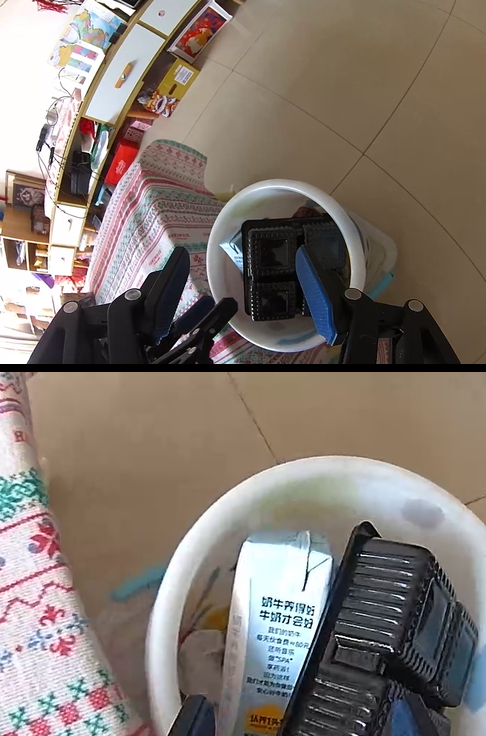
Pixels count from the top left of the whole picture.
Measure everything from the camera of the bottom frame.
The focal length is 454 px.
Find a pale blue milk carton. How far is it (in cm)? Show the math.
Location: (278, 640)
Opposite edges: (226, 637), (307, 653)
Span in the image = √((307 - 226)² + (653 - 637)²) = 83 px
Real span ≈ 3.0 cm
Depth = focal length · real span / span in the image = 454 · 3.0 / 83 = 16.4 cm
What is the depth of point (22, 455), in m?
0.145
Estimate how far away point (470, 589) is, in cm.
21.7
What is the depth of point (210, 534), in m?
0.174
